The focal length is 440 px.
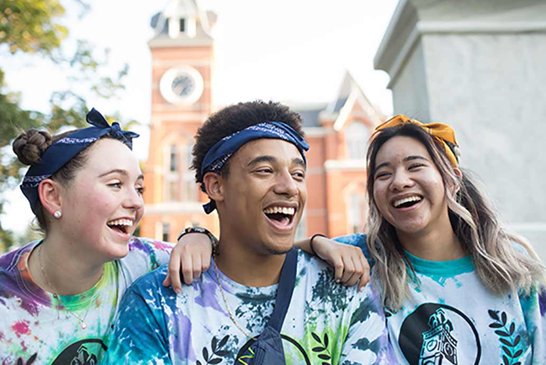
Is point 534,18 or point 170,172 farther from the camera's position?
point 170,172

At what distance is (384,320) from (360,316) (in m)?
0.12

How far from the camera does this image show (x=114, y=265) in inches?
93.0

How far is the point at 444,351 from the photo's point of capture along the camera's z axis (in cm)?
208

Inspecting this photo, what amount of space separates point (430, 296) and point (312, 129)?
25.7 meters

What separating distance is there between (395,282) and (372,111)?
25.7m

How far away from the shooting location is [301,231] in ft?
88.4

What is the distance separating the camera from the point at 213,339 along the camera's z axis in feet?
6.25

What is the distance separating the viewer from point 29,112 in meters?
7.64

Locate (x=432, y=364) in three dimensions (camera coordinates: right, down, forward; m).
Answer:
(0.74, 0.84, 2.05)

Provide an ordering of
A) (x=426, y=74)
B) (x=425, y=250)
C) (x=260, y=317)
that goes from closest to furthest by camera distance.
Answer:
(x=260, y=317)
(x=425, y=250)
(x=426, y=74)

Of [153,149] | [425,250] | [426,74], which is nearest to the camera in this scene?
[425,250]

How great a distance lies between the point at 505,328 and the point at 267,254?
3.86ft

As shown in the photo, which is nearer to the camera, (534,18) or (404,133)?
(404,133)

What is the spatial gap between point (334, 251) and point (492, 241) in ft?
2.84

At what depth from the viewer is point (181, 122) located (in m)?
24.8

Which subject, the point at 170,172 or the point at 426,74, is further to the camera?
the point at 170,172

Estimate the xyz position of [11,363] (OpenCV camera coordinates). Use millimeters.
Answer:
(-1154, 798, 1934)

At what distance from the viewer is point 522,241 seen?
242cm

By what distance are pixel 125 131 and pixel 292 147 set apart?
969 mm

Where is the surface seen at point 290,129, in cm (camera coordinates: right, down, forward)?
(9, -28, 229)

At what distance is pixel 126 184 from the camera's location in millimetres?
2196

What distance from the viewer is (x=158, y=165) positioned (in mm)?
24256
